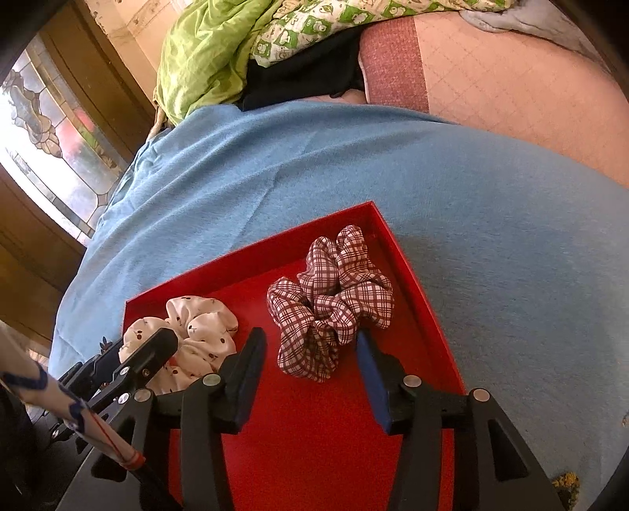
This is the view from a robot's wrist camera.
- Range to the spot at 437,163?
- 0.210 metres
- Range to the spot at 115,165?
- 0.624 metres
- Range to the spot at 305,329?
- 0.124 metres
- Range to the spot at 272,241?
- 0.167 metres
